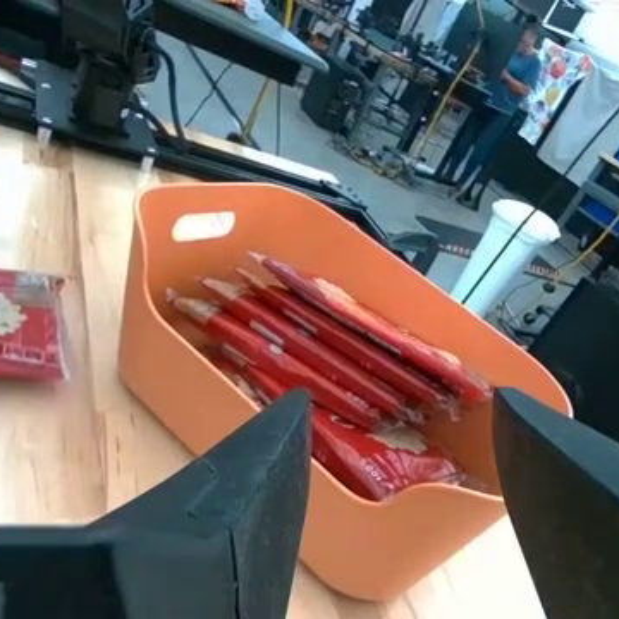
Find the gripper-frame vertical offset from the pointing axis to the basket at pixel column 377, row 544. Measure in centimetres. You'd move 14.5 centimetres down.
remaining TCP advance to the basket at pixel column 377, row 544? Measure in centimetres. 11.8 centimetres from the fingertips.
